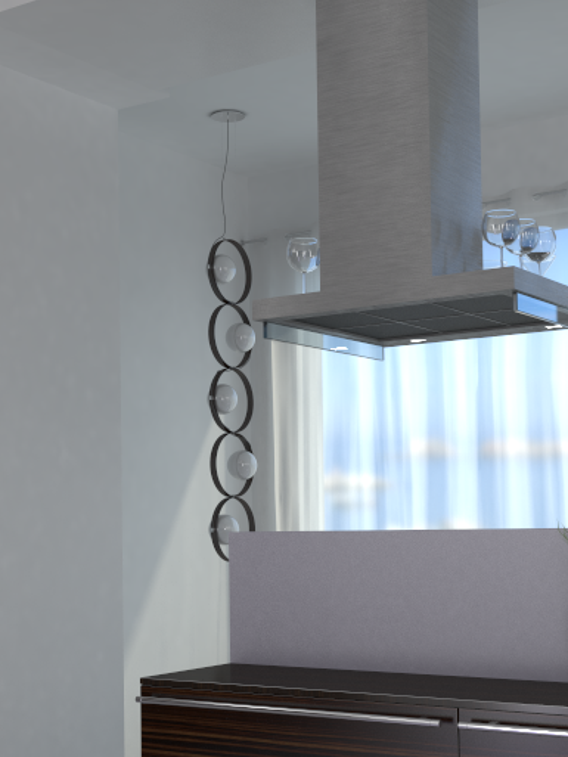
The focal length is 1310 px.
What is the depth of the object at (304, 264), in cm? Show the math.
Edges: (302, 236), (302, 292)
True size ≈ 19.6 cm
Size in the image = 292 - 236 = 56 px
Depth = focal length · true size / size in the image = 1310 · 19.6 / 56 = 458.5 cm
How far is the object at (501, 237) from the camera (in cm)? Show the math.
Edges: (501, 208), (501, 267)
True size ≈ 19.2 cm
Size in the image = 267 - 208 = 59 px
Depth = focal length · true size / size in the image = 1310 · 19.2 / 59 = 426.3 cm
